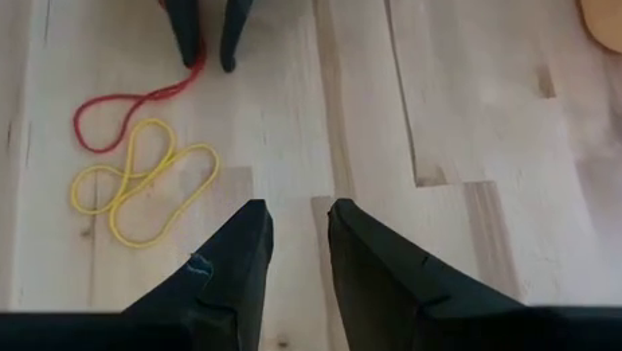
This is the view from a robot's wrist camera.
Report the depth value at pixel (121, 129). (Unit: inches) 9.4in
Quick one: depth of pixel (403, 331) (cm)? 6.9cm
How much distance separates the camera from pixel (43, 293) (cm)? 22.0cm
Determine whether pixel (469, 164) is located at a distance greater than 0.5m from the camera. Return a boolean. False
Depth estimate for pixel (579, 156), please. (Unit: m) 0.252m
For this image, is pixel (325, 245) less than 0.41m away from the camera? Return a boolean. True
